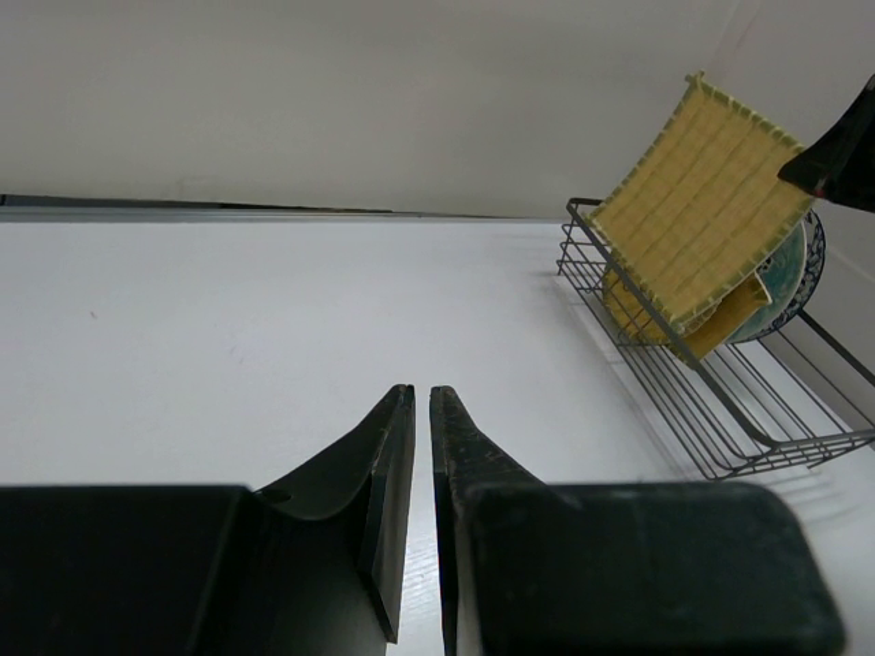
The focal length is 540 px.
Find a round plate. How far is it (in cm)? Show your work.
Pixel: (782, 272)
Edge pixels: (747, 339), (803, 227)
Size in the image = √((803 - 747)² + (339 - 227)²) = 125 px
Real size ≈ 14.1 cm
Depth = focal length · real size / size in the image = 540 · 14.1 / 125 = 60.9 cm
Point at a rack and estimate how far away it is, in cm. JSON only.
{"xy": [736, 409], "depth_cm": 54.2}
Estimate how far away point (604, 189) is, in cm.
96.5
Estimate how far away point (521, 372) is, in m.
0.612
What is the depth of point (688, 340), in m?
0.653
